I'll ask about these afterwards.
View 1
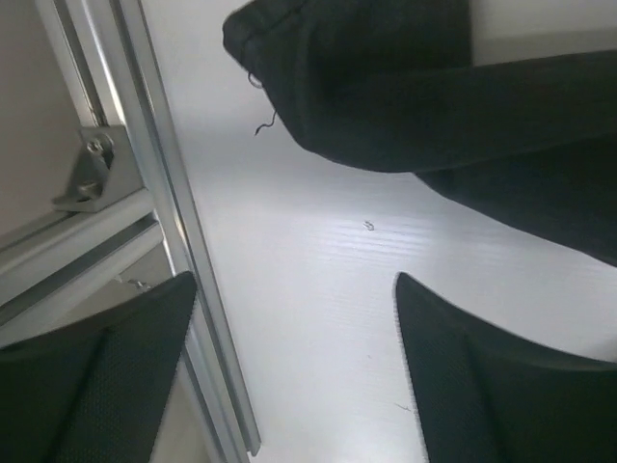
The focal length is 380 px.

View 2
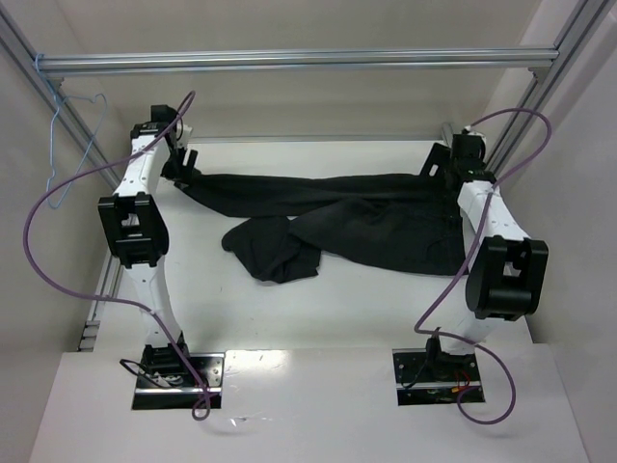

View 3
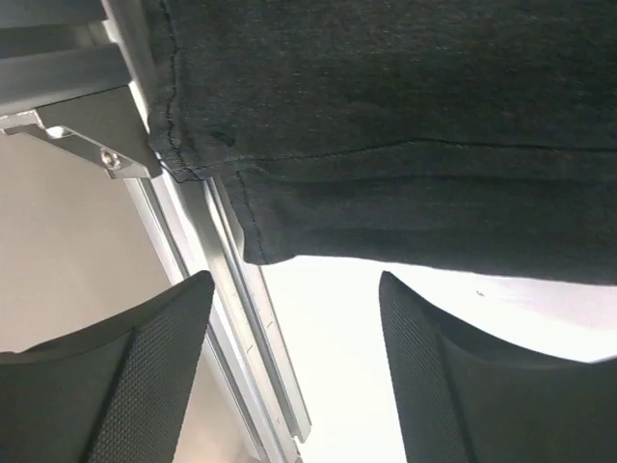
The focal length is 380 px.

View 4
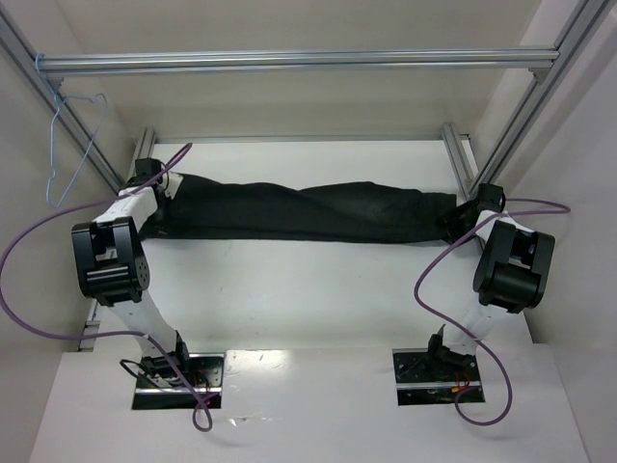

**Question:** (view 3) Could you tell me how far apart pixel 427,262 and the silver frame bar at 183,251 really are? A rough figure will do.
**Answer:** 13 cm

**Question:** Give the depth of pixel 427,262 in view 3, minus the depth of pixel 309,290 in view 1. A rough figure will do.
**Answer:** -13 cm

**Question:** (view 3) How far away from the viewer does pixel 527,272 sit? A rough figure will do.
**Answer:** 15 cm

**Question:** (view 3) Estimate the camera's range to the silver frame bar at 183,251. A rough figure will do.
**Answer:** 21 cm

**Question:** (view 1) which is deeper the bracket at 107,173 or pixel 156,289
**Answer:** the bracket at 107,173

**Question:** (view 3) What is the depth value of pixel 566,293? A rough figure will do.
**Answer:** 15 cm

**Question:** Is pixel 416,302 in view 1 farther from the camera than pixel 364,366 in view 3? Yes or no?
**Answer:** no

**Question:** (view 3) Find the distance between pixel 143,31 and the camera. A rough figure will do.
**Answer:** 16 cm

